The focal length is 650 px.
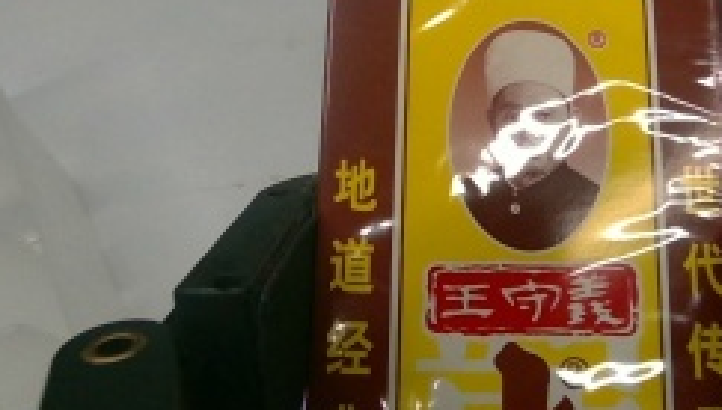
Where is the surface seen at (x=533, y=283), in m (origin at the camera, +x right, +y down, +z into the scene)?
(0.023, 0.010, 0.083)

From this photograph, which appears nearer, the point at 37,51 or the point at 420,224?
the point at 420,224

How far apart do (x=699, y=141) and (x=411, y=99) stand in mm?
41

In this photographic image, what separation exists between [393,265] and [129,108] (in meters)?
0.217

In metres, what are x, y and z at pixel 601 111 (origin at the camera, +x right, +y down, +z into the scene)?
(0.034, -0.013, 0.086)

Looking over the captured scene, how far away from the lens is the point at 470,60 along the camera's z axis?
9.0 cm

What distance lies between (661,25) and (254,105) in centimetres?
19.5

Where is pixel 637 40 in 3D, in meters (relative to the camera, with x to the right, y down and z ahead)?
(0.040, -0.024, 0.087)

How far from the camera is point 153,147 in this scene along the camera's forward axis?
10.27 inches

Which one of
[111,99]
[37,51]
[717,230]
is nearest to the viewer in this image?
[717,230]

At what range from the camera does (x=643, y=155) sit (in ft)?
0.276

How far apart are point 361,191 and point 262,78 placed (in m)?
0.192

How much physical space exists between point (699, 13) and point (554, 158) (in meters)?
0.031

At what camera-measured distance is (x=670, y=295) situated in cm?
8.0

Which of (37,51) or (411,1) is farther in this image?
(37,51)

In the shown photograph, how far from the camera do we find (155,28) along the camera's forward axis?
297 millimetres

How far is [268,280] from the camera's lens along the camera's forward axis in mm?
73

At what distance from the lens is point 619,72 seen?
8.7 centimetres

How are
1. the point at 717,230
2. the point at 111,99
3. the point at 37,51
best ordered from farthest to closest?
the point at 37,51 > the point at 111,99 > the point at 717,230

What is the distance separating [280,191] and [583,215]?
4.3 cm

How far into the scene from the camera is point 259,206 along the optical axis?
90 millimetres

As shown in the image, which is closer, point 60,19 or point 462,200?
point 462,200

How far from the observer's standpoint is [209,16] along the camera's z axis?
294mm
